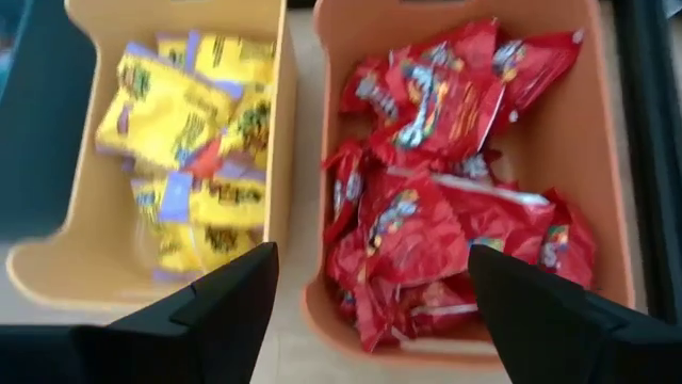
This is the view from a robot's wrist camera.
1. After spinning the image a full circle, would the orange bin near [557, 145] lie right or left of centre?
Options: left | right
right
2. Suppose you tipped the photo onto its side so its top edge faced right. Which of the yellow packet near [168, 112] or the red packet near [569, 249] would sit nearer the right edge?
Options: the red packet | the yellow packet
the yellow packet
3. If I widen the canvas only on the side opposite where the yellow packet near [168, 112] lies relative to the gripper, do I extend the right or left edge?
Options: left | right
right
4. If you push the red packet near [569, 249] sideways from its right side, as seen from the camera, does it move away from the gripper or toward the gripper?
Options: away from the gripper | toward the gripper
toward the gripper
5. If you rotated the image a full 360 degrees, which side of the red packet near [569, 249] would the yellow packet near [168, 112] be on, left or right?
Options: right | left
left
